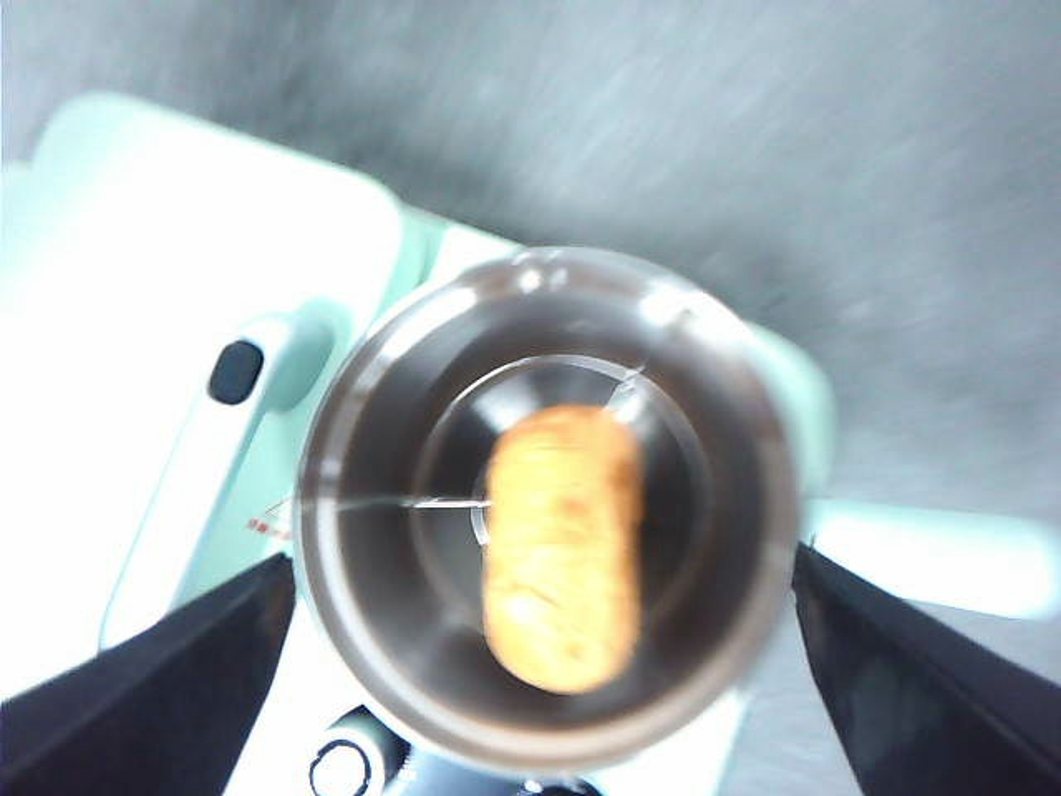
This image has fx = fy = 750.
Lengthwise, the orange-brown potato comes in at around 8.5 centimetres.
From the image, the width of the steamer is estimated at 14.5 centimetres.
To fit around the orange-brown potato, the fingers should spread 4.5 centimetres.
